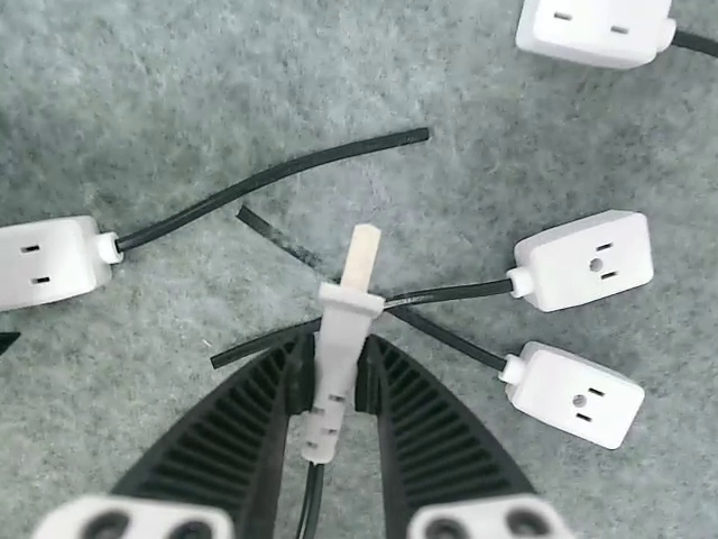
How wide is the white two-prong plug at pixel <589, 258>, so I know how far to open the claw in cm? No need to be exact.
roughly 3 centimeters

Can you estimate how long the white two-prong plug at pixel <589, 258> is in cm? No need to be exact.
roughly 6 centimeters

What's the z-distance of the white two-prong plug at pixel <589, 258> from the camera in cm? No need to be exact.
roughly 20 centimeters

